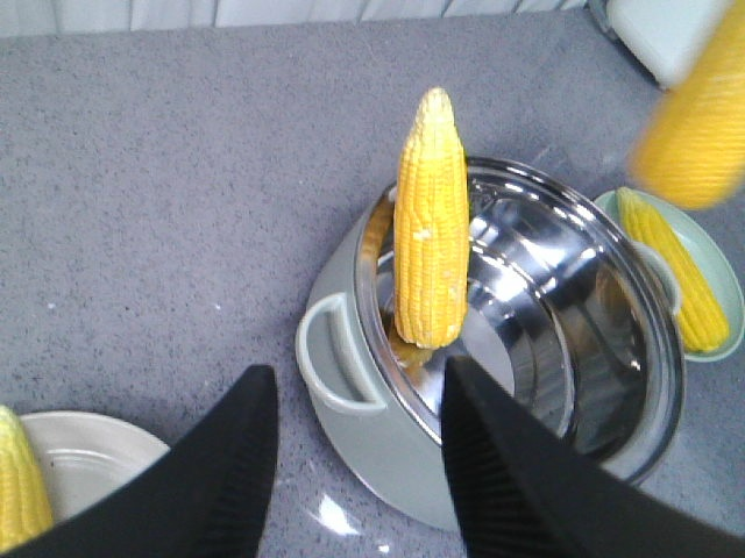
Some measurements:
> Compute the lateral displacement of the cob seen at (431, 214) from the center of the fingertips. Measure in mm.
47 mm to the right
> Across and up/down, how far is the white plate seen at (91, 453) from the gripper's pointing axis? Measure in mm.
160 mm to the left / 171 mm down
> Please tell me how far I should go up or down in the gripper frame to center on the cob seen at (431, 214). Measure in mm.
32 mm down
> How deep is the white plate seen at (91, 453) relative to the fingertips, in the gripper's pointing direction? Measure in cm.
18.7 cm
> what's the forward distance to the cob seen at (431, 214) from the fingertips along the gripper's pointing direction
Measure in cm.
22.8 cm
